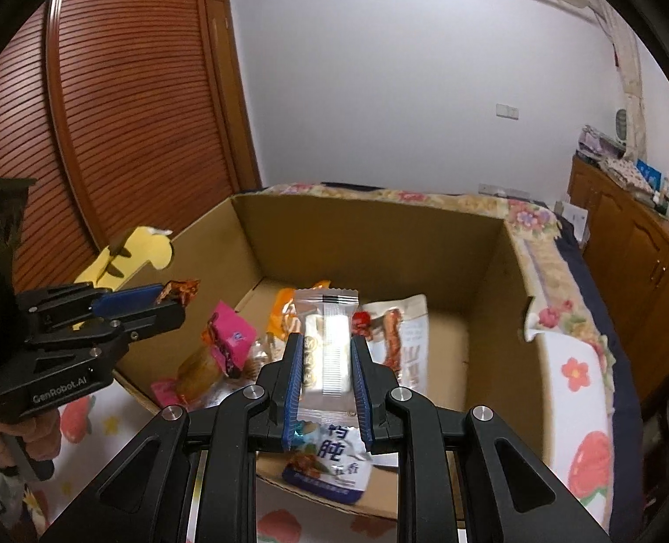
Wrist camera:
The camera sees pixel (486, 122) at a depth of 139.5 cm.
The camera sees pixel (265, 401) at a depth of 7.1 cm.
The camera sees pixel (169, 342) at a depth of 22.5 cm.
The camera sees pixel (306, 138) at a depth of 189.4 cm.
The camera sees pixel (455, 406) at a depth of 19.9 cm.
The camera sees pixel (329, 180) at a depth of 207.0 cm.
